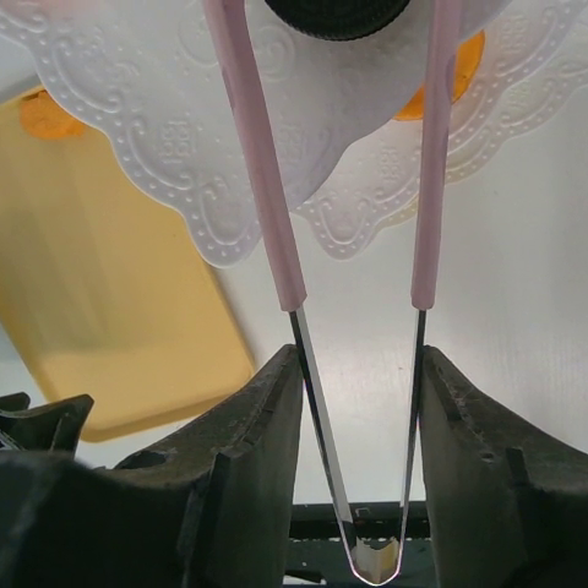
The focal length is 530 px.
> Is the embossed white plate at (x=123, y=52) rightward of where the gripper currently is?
Nope
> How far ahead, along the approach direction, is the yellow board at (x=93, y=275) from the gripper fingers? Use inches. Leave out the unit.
9.1
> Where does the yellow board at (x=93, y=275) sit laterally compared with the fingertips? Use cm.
left 24.4
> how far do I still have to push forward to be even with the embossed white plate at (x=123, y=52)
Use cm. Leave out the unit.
7.6
